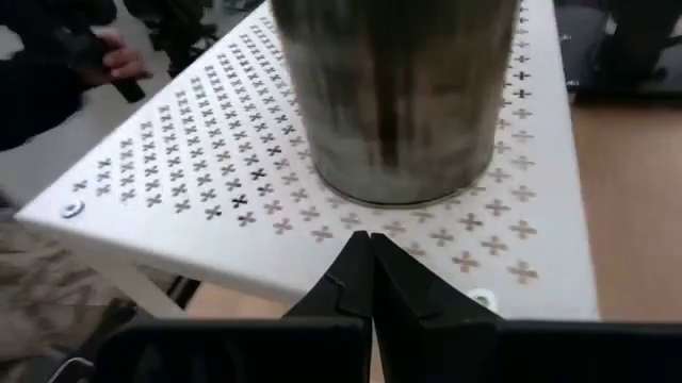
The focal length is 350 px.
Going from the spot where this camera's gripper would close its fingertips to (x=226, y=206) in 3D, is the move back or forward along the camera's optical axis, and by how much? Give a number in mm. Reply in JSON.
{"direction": "forward", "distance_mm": 29}

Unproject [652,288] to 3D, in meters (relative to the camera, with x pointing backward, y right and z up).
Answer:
(-0.235, 0.215, -0.068)

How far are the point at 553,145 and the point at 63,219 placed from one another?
0.673ft

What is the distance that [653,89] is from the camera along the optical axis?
34.0 cm

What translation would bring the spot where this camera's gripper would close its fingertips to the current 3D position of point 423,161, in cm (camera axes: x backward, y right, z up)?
(-0.1, 1.6, 2.8)

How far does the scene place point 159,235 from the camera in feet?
0.437

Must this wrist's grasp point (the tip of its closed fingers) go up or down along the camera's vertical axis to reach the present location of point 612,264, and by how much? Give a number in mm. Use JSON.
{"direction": "down", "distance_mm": 36}

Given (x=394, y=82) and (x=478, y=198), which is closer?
(x=394, y=82)

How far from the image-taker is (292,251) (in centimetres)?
11.9

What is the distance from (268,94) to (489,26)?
0.438ft

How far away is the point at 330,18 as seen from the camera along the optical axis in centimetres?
8.5

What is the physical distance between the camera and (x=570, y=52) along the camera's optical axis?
0.401m

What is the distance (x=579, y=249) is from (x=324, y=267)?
0.077 metres

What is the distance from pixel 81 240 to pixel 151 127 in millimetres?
72

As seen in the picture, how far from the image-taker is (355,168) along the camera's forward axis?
0.118 m

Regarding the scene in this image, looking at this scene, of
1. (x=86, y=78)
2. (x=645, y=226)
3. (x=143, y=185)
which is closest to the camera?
(x=143, y=185)

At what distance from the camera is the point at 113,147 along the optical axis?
18.1 cm

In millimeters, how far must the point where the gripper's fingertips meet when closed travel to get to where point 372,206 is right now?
21

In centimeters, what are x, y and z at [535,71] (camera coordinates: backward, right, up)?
(-16.8, 9.6, 5.8)

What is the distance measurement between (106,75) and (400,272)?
523mm

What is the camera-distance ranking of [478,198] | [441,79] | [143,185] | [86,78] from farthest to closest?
[86,78]
[143,185]
[478,198]
[441,79]

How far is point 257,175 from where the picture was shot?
14.9 cm

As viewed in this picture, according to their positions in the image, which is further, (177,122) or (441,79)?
(177,122)

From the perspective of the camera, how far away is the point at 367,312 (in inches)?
2.42

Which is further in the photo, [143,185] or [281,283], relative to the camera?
[143,185]

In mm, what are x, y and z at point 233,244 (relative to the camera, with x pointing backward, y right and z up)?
(-125, -38, -20)

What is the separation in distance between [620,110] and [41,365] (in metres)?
0.534
